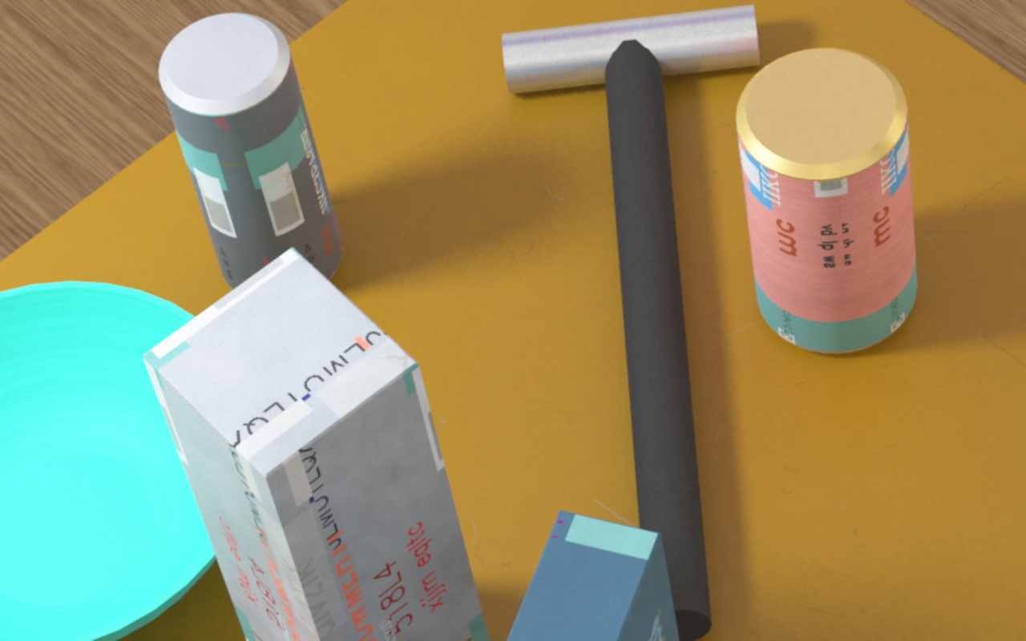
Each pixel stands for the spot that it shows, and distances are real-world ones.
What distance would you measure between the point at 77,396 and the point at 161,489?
0.058 metres

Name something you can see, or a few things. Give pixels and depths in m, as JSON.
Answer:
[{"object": "hammer", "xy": [648, 247], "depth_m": 1.418}]

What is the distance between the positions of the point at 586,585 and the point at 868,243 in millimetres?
257

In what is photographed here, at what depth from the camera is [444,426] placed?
4.624 feet

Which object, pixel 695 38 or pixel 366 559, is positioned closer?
pixel 366 559

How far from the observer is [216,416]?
1.155m

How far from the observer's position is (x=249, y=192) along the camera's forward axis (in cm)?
139.2

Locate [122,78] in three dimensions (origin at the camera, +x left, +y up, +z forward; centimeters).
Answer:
(32.1, 19.9, 282.1)

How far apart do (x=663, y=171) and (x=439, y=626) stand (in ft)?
0.868

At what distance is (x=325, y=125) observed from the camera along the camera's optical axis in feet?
4.966

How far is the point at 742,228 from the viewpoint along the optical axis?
4.758 ft

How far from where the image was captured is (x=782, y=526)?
1.360m

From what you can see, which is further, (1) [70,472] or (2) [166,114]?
(2) [166,114]

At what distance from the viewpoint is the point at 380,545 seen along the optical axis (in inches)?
47.67

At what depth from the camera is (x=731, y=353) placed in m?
1.413

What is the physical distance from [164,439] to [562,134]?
22.5cm

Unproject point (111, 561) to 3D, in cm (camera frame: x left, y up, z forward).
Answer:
(16.2, -9.7, 138.6)
